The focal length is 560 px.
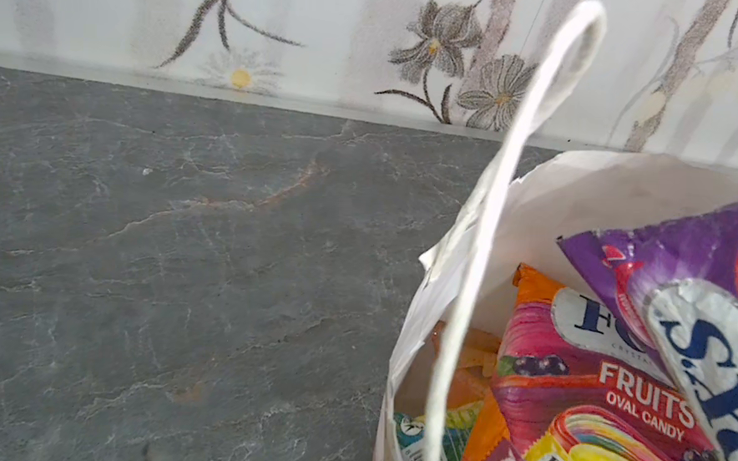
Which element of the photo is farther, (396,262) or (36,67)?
(36,67)

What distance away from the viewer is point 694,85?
0.641 metres

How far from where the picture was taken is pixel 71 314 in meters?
0.412

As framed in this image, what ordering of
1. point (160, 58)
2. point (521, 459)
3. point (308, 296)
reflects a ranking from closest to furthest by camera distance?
1. point (521, 459)
2. point (308, 296)
3. point (160, 58)

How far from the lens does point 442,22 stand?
0.560 meters

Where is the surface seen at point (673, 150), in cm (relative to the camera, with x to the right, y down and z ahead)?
(43.0, -10.4, 72.2)

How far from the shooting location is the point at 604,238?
0.555ft

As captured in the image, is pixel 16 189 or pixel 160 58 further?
pixel 160 58

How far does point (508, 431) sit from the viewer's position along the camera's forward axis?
22.2cm

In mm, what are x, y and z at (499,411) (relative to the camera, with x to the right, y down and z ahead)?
(56, 69, 230)

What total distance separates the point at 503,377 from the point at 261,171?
0.334 metres

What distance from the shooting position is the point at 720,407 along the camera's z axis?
0.148 m

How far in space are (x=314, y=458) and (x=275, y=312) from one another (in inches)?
4.08

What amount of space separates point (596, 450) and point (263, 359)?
26.0cm

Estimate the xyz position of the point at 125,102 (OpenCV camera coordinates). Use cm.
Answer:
(-20.7, -10.7, 52.8)

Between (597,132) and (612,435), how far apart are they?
545 millimetres

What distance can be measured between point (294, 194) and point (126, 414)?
0.204 meters

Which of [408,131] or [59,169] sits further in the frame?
[408,131]

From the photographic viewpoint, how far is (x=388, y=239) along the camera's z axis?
504 mm

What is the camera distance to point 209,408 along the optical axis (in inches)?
15.52

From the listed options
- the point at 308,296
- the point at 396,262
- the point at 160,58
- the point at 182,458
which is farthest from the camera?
the point at 160,58

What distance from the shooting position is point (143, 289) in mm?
432

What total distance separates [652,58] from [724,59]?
4.03 inches
